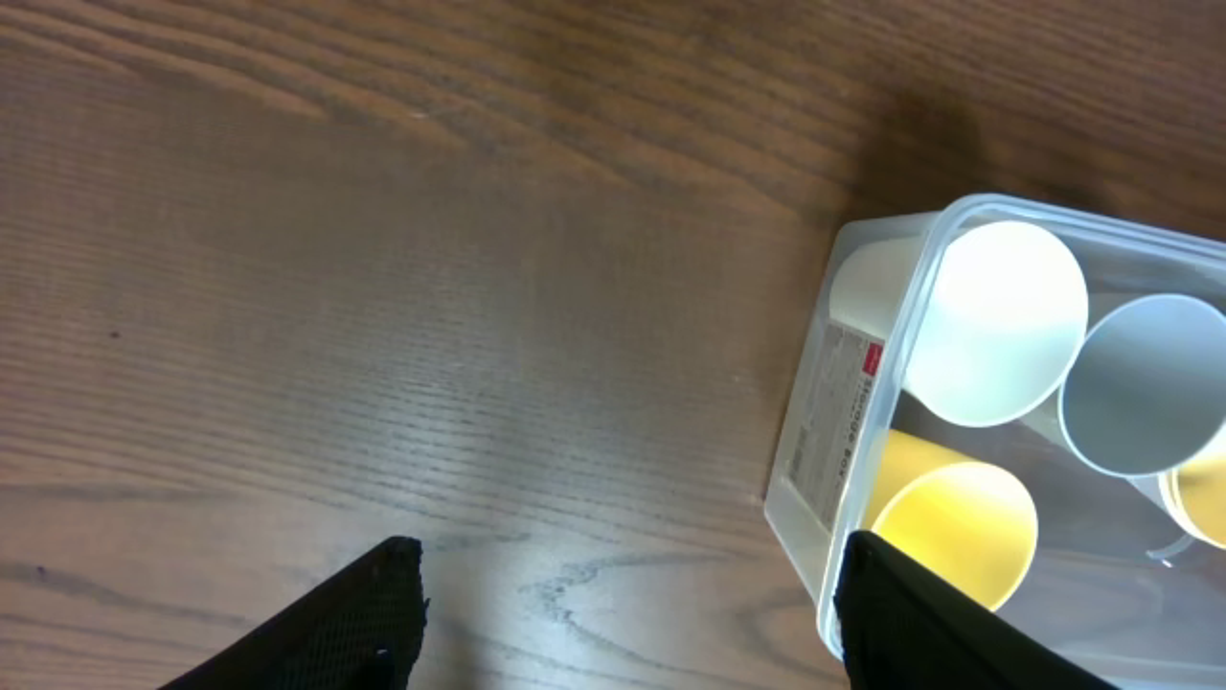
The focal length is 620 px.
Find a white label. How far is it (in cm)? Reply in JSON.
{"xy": [849, 357], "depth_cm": 25.8}
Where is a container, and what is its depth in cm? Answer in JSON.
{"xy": [1117, 600], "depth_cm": 38.2}
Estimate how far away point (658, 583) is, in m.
0.335
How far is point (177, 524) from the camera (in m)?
0.295
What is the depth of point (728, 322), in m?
0.309
